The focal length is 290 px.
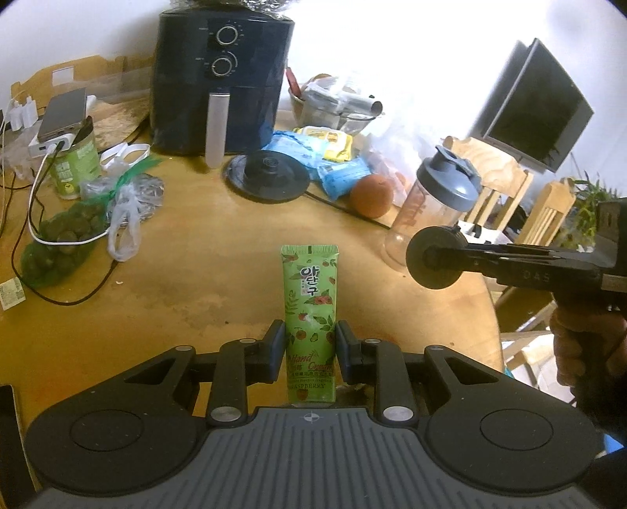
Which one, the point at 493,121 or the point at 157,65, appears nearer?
the point at 157,65

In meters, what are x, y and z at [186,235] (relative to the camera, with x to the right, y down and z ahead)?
(-0.160, -0.035, 0.351)

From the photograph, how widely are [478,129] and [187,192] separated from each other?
0.69m

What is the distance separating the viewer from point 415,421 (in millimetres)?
57

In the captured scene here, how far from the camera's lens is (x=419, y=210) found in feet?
1.00

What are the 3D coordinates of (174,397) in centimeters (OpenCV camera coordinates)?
(-3.5, 3.5, 6.4)

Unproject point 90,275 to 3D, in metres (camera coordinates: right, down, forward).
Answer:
(-0.265, 0.016, 0.277)

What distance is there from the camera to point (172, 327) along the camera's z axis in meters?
0.28

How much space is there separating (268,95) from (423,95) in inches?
15.25

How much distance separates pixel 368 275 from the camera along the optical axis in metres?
0.38

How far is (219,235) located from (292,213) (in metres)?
0.11

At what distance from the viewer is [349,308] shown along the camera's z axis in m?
0.34

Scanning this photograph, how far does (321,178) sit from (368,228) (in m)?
0.10

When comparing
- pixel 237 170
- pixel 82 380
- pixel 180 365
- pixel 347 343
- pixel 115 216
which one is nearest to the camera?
pixel 180 365

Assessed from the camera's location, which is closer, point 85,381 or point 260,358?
point 260,358

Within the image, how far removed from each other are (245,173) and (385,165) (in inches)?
8.41

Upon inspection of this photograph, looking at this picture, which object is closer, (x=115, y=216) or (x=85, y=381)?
(x=85, y=381)

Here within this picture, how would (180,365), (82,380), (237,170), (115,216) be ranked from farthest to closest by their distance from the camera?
(237,170), (115,216), (82,380), (180,365)

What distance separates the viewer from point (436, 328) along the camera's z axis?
0.35m

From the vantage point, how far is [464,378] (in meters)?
0.08

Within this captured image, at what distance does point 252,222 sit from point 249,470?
1.181ft

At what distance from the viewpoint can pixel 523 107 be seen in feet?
1.70

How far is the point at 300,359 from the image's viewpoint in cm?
13.0
